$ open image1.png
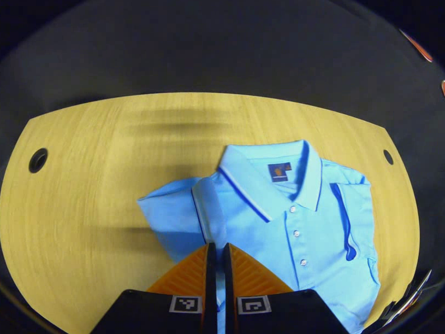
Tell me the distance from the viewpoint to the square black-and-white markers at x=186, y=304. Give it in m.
Approx. 0.054 meters.
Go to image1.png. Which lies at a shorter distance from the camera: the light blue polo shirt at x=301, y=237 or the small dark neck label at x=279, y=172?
The light blue polo shirt.
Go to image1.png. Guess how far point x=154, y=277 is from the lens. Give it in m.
Approx. 0.158 meters.
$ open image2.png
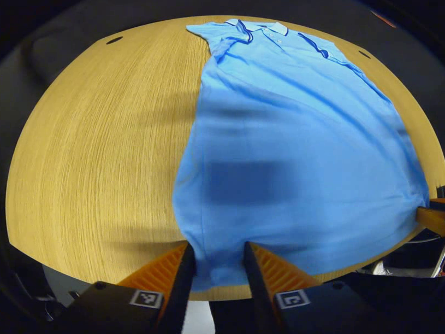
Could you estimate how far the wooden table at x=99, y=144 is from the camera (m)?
Approx. 0.170 meters.
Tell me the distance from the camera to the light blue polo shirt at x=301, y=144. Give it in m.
Approx. 0.164 meters.
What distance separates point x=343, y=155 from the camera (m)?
Approx. 0.160 meters.
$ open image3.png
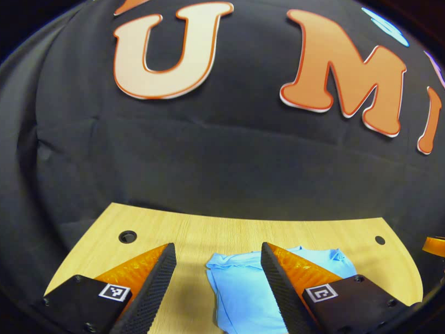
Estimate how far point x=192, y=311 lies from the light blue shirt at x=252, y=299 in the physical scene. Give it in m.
Approx. 0.127 meters.
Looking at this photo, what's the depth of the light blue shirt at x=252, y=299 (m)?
Approx. 0.260 meters.
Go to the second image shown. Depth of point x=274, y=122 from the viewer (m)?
Approx. 0.173 meters.
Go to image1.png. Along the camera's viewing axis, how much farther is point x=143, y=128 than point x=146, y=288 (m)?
Approx. 0.117 meters.
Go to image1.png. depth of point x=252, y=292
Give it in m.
Approx. 0.070 meters.
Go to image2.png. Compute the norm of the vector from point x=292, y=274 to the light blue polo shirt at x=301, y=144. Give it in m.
Approx. 0.135 meters.
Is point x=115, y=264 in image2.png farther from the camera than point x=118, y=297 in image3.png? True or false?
True.
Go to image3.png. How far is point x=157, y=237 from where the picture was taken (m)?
Approx. 0.428 meters.
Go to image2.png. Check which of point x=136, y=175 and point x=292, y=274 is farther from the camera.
Point x=136, y=175.
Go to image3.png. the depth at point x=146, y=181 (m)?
Approx. 0.490 meters.
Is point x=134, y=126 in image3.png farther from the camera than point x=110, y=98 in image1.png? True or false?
True.
